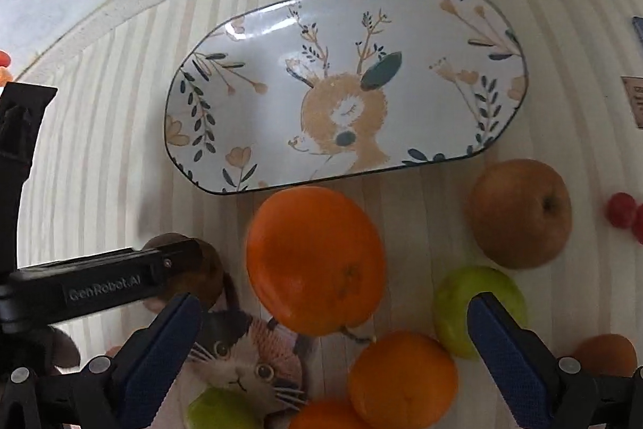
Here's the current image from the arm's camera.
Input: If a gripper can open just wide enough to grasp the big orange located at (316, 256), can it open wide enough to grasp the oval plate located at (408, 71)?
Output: no
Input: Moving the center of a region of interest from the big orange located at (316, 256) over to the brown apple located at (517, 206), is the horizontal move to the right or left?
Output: right
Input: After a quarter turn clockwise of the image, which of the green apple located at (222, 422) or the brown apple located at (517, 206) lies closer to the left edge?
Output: the green apple
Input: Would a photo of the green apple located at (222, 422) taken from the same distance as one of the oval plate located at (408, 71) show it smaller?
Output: yes
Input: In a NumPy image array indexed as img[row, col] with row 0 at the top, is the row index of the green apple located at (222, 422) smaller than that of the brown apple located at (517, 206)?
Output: no
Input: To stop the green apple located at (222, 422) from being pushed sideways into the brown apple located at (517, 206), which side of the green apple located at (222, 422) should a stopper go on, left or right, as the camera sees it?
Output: right
